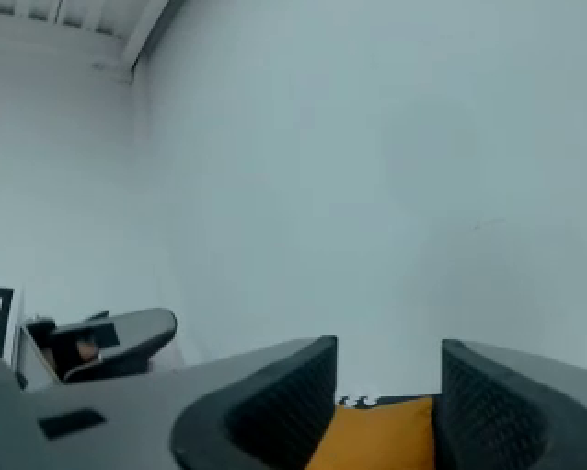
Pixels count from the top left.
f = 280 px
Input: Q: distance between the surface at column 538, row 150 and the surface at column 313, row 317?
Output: Roughly 74.0 cm.
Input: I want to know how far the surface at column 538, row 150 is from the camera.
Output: Roughly 37.1 cm from the viewpoint.
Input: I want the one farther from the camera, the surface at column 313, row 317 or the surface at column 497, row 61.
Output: My answer is the surface at column 313, row 317.
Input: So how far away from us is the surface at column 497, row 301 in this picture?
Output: Roughly 46.6 cm.
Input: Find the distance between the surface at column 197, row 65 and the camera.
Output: Its depth is about 121.5 cm.
